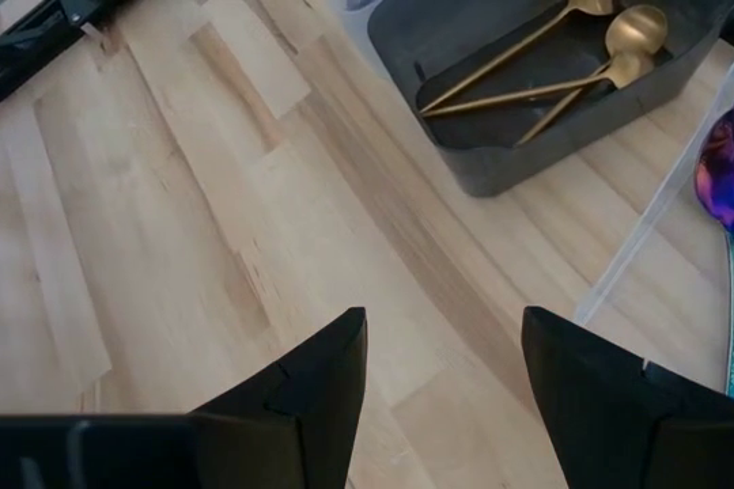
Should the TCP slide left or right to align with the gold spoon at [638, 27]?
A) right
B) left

A) right

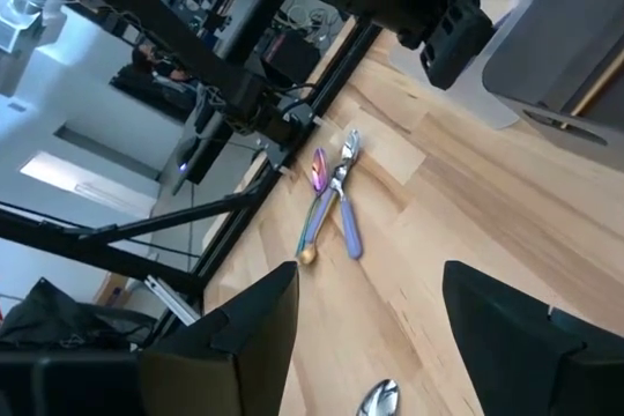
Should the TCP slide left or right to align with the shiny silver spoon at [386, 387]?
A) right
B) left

A) right

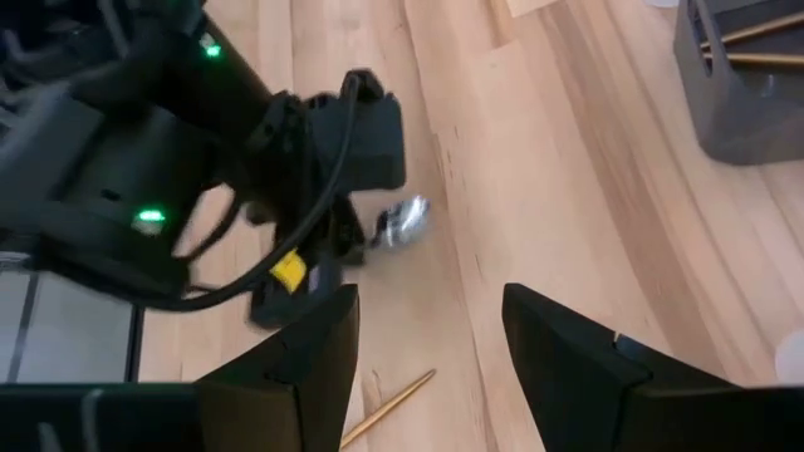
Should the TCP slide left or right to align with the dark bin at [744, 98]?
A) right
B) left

A) right

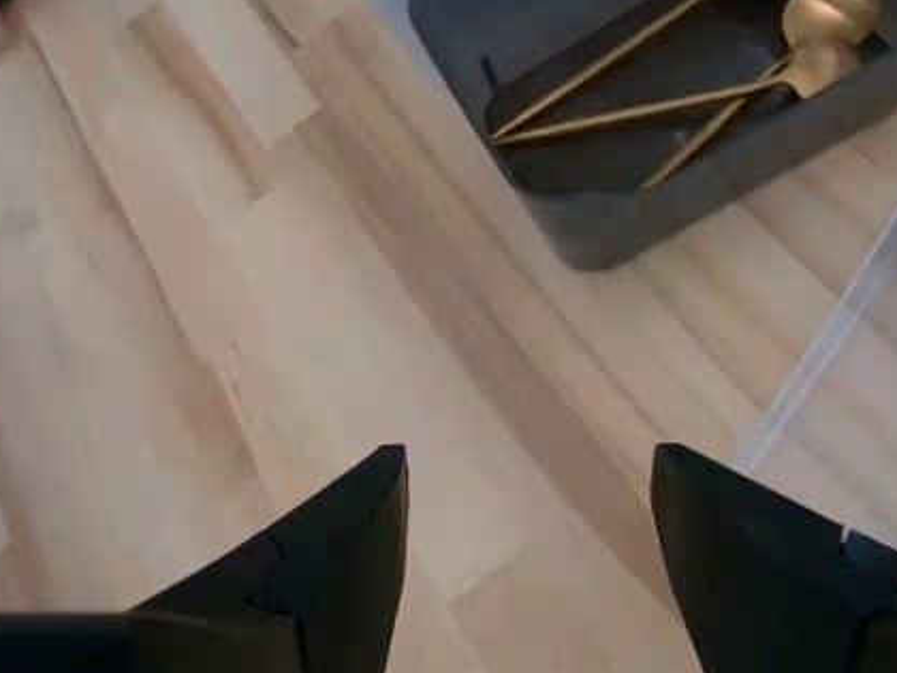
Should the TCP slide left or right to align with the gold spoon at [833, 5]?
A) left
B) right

B) right

